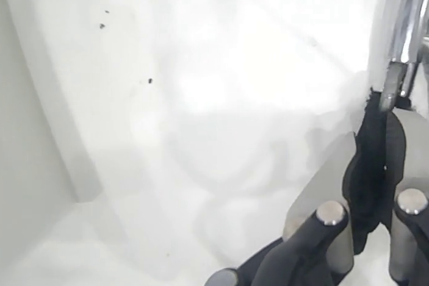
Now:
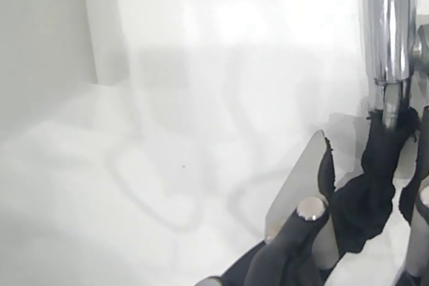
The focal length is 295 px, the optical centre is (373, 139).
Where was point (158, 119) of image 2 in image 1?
[137, 219]
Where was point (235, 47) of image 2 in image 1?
[183, 144]
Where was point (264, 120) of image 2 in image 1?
[226, 198]
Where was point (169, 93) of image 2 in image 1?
[140, 195]
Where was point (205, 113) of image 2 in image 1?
[174, 205]
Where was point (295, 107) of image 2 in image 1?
[249, 180]
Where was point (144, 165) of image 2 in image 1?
[135, 261]
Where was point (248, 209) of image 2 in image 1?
hidden
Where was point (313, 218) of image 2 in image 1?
moved
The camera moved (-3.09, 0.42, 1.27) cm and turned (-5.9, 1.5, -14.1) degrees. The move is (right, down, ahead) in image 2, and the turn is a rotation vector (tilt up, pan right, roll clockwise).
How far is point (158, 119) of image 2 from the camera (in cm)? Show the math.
Match in image 1: (137, 219)
Lens distortion: too large to triangulate
Depth by eye ≈ 12.8 cm
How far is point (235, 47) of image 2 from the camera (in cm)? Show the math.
Match in image 1: (183, 144)
Lens distortion: small
Without the rotation = (183, 144) rotated by (5.9, -1.5, 14.1) degrees = (178, 65)
Disparity in x = 178 - 235 = -57 px
Pixels from centre = 178 - 373 = -195 px
Depth = (focal length × move right - pixels from centre × move ahead) / disparity = (295 × (-3.09) - (-195) × 1.27) / (-57) = (-911.55 - (-247.65)) / (-57) = -663.9 / (-57) = 11.6 cm
